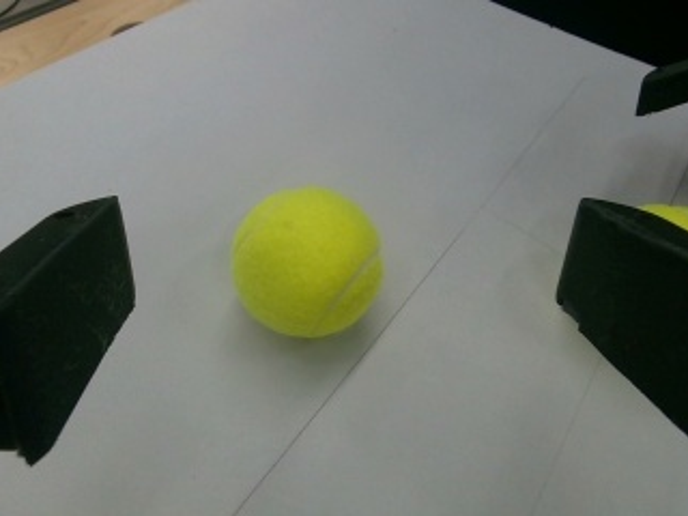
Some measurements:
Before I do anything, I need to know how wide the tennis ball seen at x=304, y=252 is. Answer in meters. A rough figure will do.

~0.06 m

